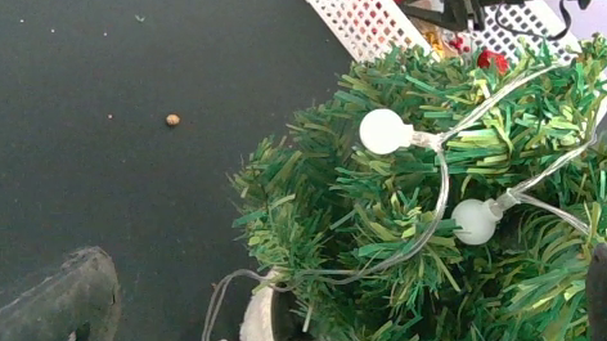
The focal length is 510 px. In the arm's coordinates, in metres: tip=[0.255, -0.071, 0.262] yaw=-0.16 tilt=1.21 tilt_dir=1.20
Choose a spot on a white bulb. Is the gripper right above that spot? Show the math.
White bulb: at (385, 134)
Going straight down, the gripper lands: below the image
Error right in the image: about 0.029 m
Error up in the image: about 0.064 m
Image right, in the arm's axes = (cos(yaw), sin(yaw)) = (cos(-0.16), sin(-0.16)) = (0.987, -0.159)
Image up, in the arm's axes = (-sin(yaw), cos(yaw)) = (0.159, 0.987)
Move = error right * image right + error up * image up = 0.029 * (0.987, -0.159) + 0.064 * (0.159, 0.987) = (0.039, 0.059) m
New position = tip + move = (0.255, -0.071) + (0.039, 0.059) = (0.294, -0.012) m
Distance to move = sqrt(0.039^2 + 0.059^2) = 0.071 m
Lined up (within 0.02 m)? 0.071 >= 0.02, so no
